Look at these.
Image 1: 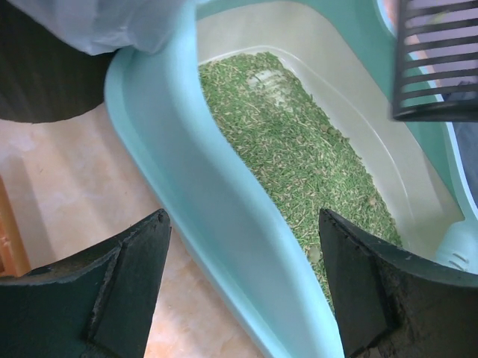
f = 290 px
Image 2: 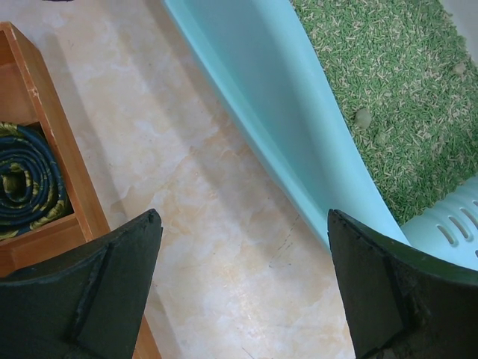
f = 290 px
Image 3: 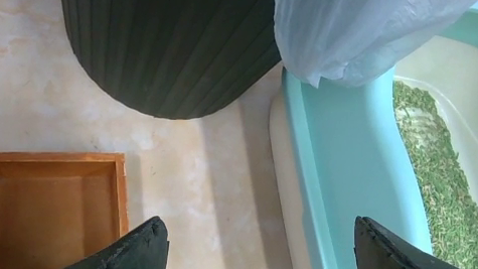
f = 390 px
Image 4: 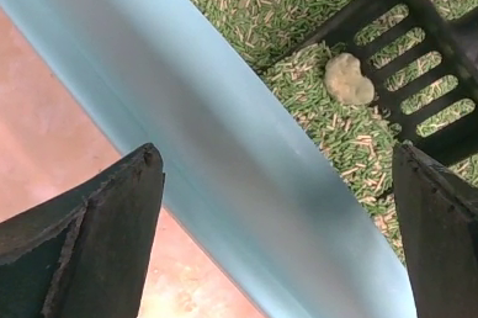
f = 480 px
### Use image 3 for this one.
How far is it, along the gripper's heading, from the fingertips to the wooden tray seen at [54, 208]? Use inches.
3.6

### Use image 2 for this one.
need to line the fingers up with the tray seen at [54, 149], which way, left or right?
left

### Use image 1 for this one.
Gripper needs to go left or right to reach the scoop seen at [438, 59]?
right

